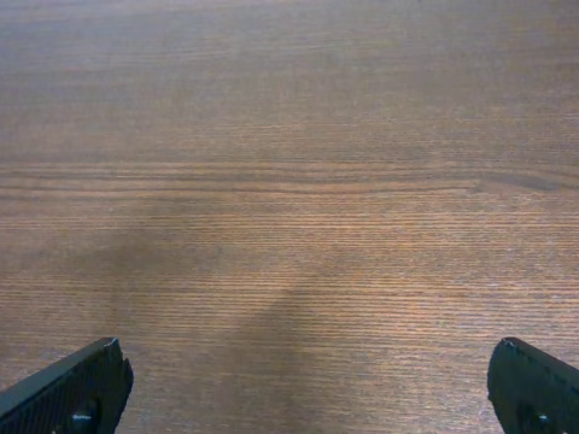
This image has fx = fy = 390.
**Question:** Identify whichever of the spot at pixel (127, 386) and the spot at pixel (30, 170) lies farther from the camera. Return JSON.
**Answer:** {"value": "spot at pixel (30, 170)"}

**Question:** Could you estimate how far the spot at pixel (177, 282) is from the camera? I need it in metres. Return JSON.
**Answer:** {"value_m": 0.235}

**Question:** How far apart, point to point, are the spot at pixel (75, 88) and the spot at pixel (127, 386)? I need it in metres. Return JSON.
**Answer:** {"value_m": 0.353}

